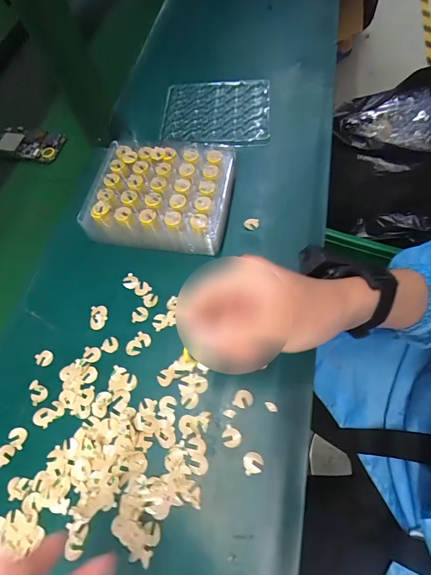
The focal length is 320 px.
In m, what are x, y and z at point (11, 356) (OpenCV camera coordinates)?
(-0.232, 0.078, 0.361)

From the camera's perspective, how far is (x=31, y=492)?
302mm

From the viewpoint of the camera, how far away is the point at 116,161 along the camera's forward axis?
0.404 meters

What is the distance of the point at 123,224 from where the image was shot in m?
0.373

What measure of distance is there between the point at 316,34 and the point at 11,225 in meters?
0.564

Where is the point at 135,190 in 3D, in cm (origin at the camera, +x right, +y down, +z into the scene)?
(-9.8, -11.8, 38.6)

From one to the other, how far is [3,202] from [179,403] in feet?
1.496

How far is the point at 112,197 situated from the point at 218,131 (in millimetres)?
199

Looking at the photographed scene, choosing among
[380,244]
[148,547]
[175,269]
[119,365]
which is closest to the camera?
[148,547]

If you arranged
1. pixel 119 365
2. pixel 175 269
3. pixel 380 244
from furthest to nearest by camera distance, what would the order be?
pixel 380 244, pixel 175 269, pixel 119 365

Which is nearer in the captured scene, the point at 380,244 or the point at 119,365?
the point at 119,365

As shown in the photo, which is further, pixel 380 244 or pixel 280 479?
pixel 380 244

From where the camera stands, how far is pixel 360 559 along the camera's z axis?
372 millimetres

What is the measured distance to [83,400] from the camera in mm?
333

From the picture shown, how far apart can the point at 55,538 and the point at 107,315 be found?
21.9 cm

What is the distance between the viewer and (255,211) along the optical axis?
41.4 cm

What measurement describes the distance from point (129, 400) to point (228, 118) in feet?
1.374

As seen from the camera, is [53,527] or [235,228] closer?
[53,527]

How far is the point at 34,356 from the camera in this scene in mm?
356

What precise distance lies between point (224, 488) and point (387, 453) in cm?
22.6

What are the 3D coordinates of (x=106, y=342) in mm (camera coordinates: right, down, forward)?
(-124, 62, 358)

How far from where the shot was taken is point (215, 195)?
377 mm

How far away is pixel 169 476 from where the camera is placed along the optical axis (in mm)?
298
